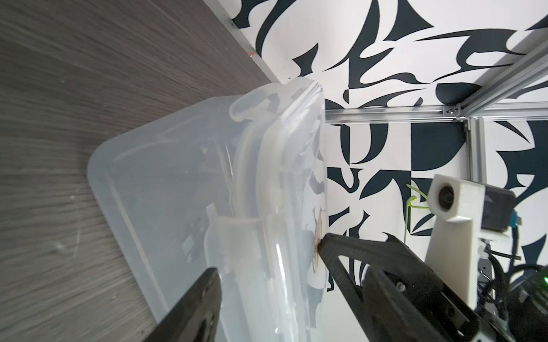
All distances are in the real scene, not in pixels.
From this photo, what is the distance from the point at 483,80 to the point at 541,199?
32.0cm

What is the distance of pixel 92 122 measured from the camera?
0.127 metres

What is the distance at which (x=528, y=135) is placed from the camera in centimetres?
49.9

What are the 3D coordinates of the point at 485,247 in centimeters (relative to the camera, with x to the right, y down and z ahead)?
(15.7, 5.3, 16.2)

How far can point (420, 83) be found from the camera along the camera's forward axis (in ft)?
1.475

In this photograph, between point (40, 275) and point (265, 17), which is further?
point (265, 17)

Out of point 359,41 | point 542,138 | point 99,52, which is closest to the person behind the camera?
point 99,52

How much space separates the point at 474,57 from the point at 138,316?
53.3 centimetres

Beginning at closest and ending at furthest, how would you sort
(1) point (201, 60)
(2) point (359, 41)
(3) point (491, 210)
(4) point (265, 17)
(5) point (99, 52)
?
(5) point (99, 52) → (3) point (491, 210) → (1) point (201, 60) → (4) point (265, 17) → (2) point (359, 41)

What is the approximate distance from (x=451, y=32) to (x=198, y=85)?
0.350 meters

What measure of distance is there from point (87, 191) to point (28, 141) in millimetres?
33

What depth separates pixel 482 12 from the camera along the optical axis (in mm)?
253

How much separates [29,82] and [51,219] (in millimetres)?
58

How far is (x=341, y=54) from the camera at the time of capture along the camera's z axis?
37.1cm

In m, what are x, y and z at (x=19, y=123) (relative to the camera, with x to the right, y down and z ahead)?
(-0.105, -0.019, 0.100)

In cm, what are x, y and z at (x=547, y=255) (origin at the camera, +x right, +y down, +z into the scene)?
(62.0, 18.0, 48.9)

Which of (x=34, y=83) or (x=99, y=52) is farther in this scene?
(x=99, y=52)

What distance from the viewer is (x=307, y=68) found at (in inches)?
16.45

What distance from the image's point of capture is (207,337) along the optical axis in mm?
90

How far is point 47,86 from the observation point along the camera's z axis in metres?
0.107

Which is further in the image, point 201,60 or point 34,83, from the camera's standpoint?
point 201,60

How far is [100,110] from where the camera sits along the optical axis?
0.130m

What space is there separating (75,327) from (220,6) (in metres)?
0.294
